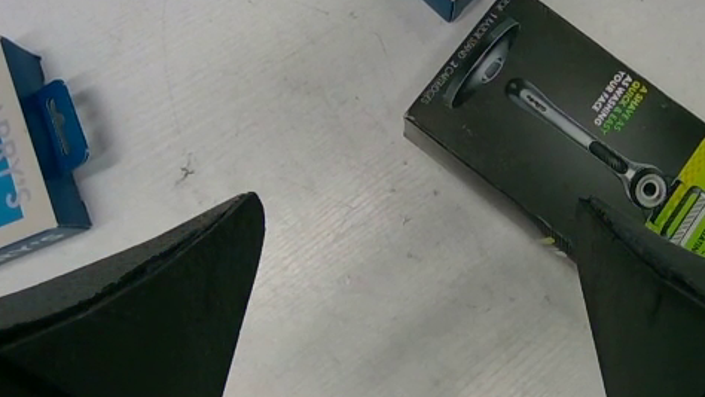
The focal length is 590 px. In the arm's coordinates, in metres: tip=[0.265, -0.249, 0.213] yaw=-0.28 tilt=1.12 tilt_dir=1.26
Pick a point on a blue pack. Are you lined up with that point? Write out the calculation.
Blue pack: pixel (24, 131)
Where the gripper would land if it went straight down: (412, 244)
Gap right in the image ≈ -0.208 m
Gap up in the image ≈ 0.054 m
Image right, in the arm's axes = (cos(yaw), sin(yaw)) = (cos(-0.28), sin(-0.28)) = (0.961, -0.276)
Image up, in the arm's axes = (-sin(yaw), cos(yaw)) = (0.276, 0.961)
Move = gap right × image right + gap up × image up = -0.208 × (0.961, -0.276) + 0.054 × (0.276, 0.961) = (-0.185, 0.109) m
Goal = tip + move = (0.265, -0.249) + (-0.185, 0.109) = (0.080, -0.140) m
Length of the move = √((-0.185)² + 0.109²) = 0.215 m
Lined up (within 0.02 m)? 0.215 ≥ 0.02, so no
